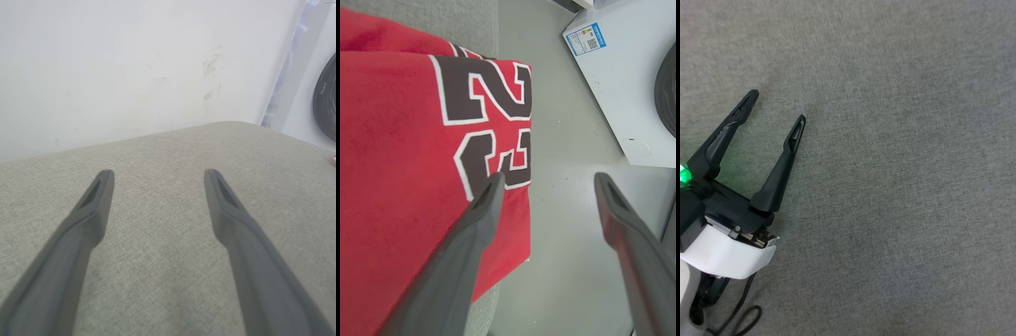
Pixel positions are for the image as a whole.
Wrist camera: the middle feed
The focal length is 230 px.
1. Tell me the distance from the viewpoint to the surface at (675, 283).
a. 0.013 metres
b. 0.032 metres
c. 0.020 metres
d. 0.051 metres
d
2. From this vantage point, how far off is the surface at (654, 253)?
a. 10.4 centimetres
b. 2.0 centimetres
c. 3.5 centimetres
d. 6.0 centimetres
d
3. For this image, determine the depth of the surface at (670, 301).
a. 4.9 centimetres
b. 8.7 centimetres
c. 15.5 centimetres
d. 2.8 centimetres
a
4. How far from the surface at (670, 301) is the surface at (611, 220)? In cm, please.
3.1 centimetres.
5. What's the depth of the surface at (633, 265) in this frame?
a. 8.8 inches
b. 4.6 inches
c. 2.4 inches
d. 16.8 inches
c
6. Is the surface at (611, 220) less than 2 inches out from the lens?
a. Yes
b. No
b
